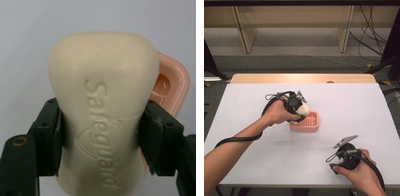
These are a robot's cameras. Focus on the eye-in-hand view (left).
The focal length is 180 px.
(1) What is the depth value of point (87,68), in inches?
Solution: about 3 in
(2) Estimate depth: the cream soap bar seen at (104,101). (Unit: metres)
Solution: about 0.07 m
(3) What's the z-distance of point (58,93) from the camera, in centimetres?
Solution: about 8 cm
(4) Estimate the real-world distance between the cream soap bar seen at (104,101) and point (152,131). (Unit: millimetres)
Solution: about 26 mm
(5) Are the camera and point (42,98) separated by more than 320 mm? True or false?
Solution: false
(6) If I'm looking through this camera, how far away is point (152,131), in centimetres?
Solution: about 8 cm
